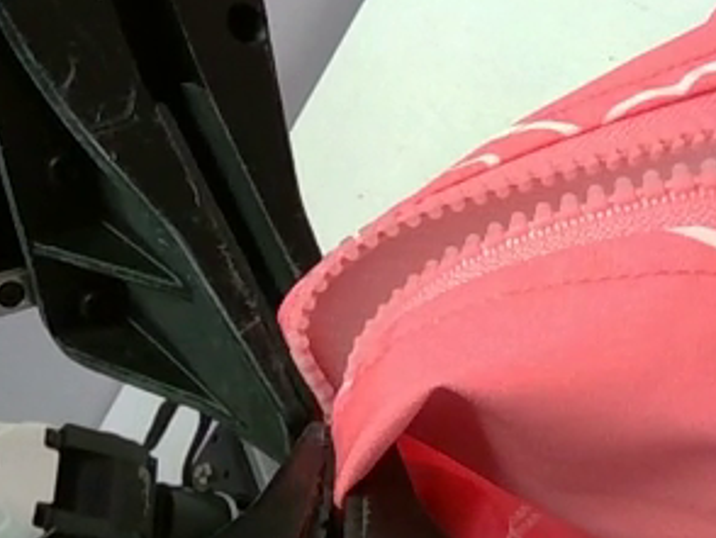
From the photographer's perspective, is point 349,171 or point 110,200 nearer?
point 110,200

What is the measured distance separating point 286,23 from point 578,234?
2.340ft

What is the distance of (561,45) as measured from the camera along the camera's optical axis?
53.3cm

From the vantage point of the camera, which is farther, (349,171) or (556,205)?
(349,171)

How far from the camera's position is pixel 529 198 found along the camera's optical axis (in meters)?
0.118

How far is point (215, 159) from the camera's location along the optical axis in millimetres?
173

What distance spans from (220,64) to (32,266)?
0.058 metres

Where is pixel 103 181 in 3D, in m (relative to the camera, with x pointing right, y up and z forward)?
(-0.050, 0.017, 0.193)

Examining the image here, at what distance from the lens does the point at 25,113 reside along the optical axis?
0.610 feet

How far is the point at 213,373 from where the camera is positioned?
172 millimetres

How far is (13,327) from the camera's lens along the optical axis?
0.849 m

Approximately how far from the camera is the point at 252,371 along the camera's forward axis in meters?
0.156

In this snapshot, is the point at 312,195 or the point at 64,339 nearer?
the point at 64,339

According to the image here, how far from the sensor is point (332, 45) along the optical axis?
81.5 centimetres

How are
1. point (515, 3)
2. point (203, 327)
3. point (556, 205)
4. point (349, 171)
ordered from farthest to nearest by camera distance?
point (349, 171) > point (515, 3) > point (203, 327) > point (556, 205)

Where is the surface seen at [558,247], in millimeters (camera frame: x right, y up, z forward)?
(24, 3, 116)

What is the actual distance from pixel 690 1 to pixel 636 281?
0.392 metres

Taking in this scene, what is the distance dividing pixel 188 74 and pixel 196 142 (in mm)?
12

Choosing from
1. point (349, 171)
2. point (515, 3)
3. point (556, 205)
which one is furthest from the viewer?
point (349, 171)

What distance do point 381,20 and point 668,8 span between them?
0.294 metres

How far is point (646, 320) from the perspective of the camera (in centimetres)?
10.9

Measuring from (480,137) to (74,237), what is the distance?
400 millimetres

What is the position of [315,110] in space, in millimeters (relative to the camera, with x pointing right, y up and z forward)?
(-33, 124, 765)
